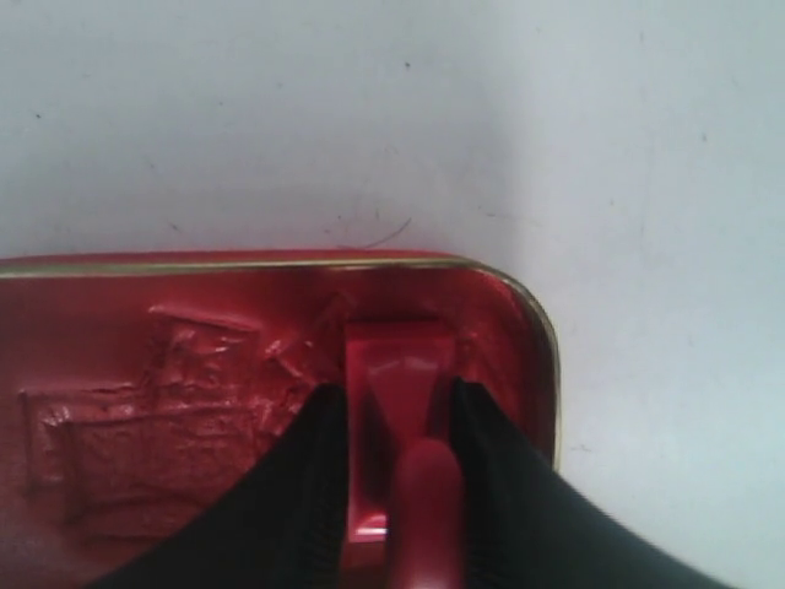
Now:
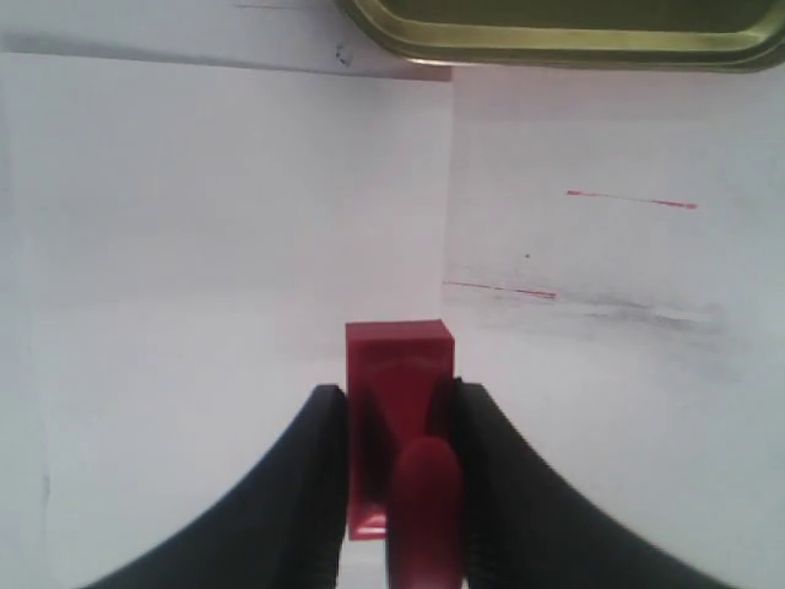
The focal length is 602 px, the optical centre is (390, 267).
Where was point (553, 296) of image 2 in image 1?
out of view
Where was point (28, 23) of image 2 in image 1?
out of view
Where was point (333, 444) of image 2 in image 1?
on the gripper
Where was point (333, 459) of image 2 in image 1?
on the gripper
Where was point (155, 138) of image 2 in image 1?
out of view
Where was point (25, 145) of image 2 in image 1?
out of view
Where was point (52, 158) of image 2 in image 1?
out of view
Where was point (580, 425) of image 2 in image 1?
out of view
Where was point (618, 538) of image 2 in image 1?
on the gripper
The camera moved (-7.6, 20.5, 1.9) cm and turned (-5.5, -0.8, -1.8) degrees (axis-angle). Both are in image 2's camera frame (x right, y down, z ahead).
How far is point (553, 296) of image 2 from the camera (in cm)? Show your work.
In image 1: out of view, so can't triangulate
Depth ≈ 17.8 cm
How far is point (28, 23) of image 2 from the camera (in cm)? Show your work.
In image 1: out of view, so can't triangulate
Depth ≈ 14.5 cm
